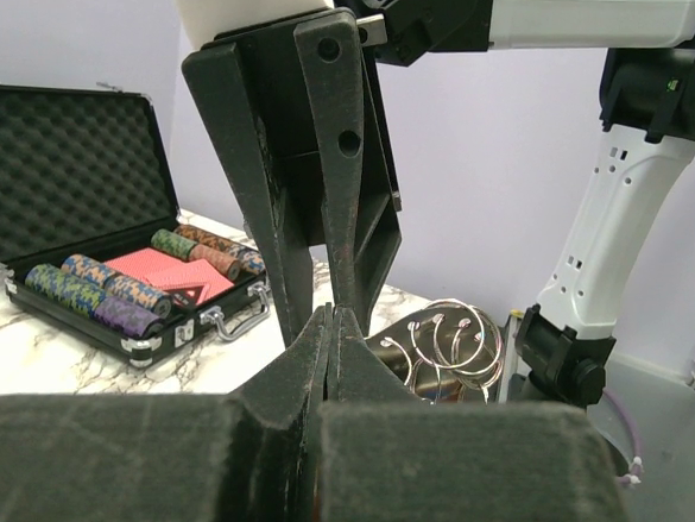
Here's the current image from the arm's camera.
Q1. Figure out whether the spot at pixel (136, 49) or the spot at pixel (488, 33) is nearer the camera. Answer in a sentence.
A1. The closer one is the spot at pixel (488, 33).

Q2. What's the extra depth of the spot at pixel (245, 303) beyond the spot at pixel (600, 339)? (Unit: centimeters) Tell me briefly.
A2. Estimated 18.2 cm.

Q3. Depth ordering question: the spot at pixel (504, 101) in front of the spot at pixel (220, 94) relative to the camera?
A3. No

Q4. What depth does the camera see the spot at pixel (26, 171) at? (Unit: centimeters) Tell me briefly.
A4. About 57.2 cm.

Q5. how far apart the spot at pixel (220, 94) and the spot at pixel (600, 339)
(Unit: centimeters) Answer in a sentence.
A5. It comes to 42.1 cm.

